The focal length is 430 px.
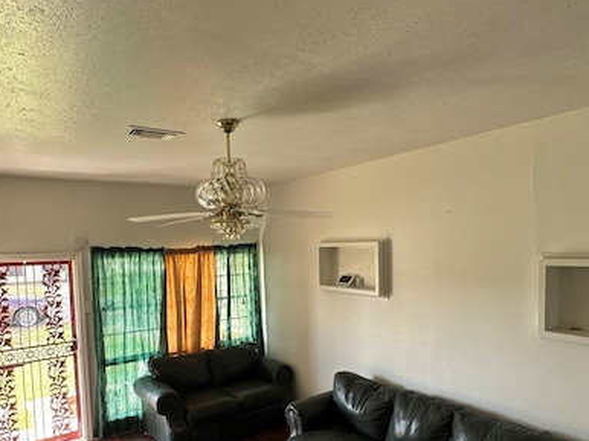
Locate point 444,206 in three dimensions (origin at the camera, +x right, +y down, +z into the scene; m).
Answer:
(1.13, -0.08, 3.33)

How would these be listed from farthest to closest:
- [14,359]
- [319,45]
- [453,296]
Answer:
[14,359], [453,296], [319,45]

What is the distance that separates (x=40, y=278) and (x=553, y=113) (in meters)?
4.51

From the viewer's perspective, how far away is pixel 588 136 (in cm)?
255

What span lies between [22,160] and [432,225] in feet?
10.7

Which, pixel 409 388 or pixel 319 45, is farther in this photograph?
pixel 409 388

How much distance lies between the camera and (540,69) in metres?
2.00

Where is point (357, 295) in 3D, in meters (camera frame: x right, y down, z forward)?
(0.60, 0.72, 4.05)

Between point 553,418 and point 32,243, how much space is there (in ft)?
14.8

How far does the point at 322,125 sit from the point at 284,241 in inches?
96.5

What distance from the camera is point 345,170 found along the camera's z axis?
13.8ft

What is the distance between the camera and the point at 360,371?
3982 mm

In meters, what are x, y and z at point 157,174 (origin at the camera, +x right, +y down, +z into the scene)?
(-1.33, -0.42, 4.27)

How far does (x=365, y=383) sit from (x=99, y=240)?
9.95 feet

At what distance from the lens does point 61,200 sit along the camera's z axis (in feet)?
14.2

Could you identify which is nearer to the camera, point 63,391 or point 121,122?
point 121,122

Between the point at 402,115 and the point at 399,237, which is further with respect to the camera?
the point at 399,237

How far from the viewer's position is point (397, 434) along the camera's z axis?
3.14 meters

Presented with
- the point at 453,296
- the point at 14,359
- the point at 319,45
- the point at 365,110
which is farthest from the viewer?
the point at 14,359

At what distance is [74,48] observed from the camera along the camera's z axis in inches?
63.8

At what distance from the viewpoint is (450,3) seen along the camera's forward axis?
1451mm

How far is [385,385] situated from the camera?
365 cm

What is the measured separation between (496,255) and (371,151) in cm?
123
